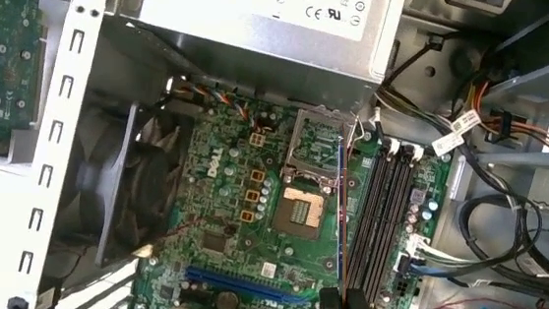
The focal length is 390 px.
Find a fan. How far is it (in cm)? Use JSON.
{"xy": [125, 164], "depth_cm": 20.4}
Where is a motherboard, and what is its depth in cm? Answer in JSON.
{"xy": [246, 258], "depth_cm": 34.9}
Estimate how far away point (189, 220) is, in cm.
34.8
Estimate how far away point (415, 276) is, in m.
0.349
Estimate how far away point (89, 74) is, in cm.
18.4
